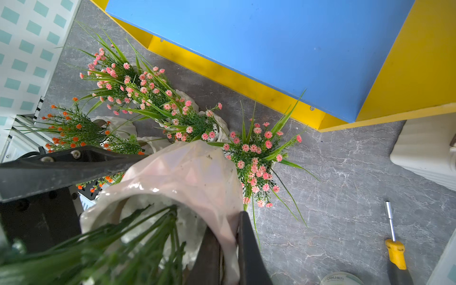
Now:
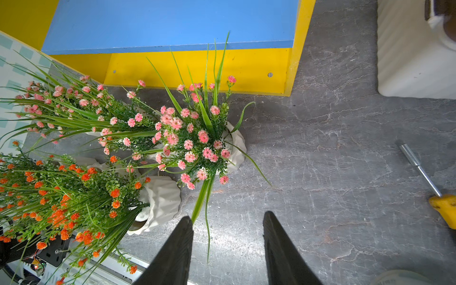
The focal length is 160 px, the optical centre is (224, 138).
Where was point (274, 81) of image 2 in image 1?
[314, 115]
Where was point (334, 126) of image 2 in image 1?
[345, 169]
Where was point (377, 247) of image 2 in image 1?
[340, 256]
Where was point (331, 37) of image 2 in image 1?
hidden
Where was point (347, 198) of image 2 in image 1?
[333, 222]
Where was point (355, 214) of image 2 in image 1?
[334, 233]
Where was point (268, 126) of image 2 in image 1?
[294, 150]
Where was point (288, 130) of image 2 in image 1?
[310, 160]
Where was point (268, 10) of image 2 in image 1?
[343, 84]
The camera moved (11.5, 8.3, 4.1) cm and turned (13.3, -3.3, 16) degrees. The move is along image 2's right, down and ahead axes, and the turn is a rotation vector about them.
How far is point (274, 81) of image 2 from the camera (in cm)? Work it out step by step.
Match in image 1: (314, 115)
Lens distortion: small
With the camera's turn undone = (314, 115) rotated by (-13.3, 3.3, -16) degrees = (319, 126)
Shift in x = 319 - 274 = 45 px
Pixels from centre = 319 - 224 = 95 px
Depth = (focal length * move right - pixels from centre * move ahead) / shift = (160 * 11.5 - 95 * 4.1) / 45 = (1840 - 389.5) / 45 = 1450.5 / 45 = 32.2 cm
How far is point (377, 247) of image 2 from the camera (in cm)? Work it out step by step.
Match in image 1: (340, 256)
Lens distortion: small, but non-square pixels can throw off triangulation
Depth ≈ 23.8 cm
